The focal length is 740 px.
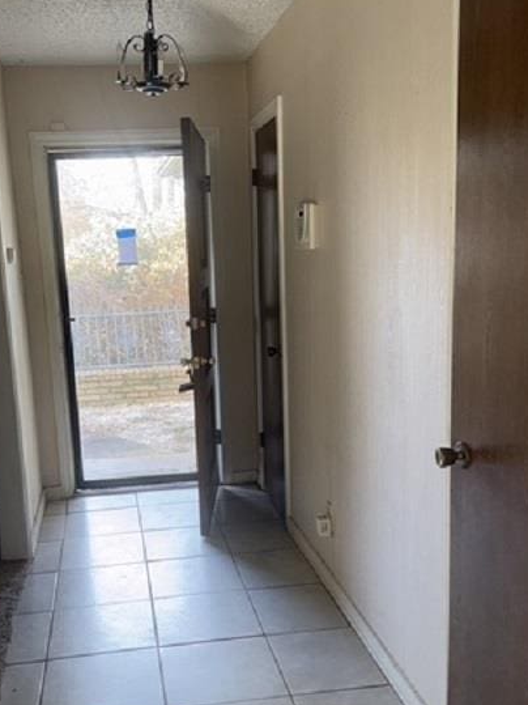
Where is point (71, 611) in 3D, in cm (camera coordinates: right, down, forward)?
(-79, 106, 292)

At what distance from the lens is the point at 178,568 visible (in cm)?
329

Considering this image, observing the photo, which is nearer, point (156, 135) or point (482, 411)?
point (482, 411)

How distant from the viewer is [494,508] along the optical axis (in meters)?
1.66

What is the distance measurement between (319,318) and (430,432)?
1.06m

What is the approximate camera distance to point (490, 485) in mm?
1673

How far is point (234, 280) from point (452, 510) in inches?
103

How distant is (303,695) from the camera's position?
234cm

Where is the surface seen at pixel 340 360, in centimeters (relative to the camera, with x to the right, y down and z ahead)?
(28, 3, 276)

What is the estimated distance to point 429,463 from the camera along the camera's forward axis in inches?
81.0

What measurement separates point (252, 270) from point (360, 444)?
6.22 ft

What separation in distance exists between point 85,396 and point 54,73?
1.85 m

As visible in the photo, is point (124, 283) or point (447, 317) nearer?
point (447, 317)

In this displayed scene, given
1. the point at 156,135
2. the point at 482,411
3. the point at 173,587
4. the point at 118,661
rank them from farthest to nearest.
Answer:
the point at 156,135, the point at 173,587, the point at 118,661, the point at 482,411

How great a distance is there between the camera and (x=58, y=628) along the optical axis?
278 centimetres

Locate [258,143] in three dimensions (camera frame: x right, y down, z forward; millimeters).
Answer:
(-37, -1108, 4013)

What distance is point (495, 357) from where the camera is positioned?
64.0 inches

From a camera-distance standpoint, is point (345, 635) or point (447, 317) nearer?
point (447, 317)

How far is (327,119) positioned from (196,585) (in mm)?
1952

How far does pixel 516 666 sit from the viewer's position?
1596 mm

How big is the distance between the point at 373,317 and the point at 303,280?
82 centimetres

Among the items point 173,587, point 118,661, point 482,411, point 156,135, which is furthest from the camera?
point 156,135

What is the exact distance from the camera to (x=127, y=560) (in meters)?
3.39
